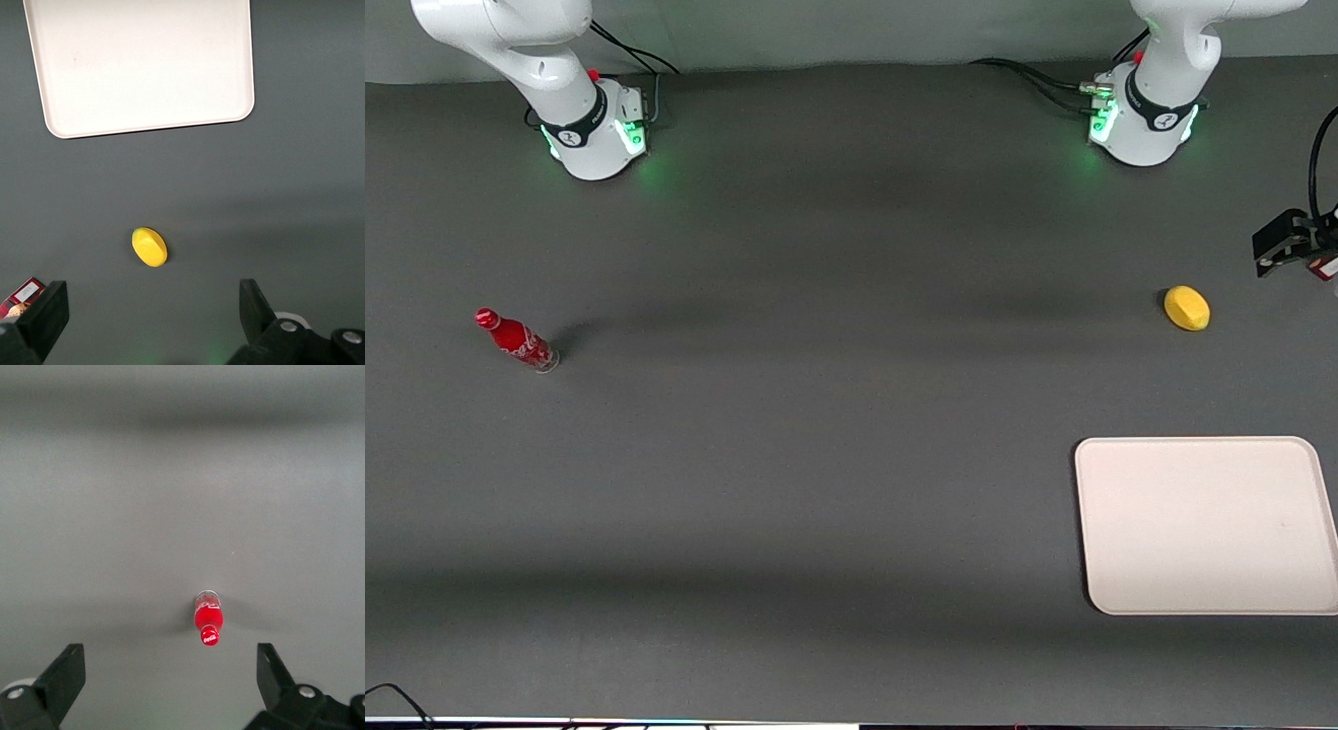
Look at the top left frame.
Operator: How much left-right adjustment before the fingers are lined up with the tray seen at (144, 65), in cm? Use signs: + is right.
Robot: -3.6
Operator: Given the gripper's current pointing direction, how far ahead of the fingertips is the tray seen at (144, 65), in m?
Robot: 0.398
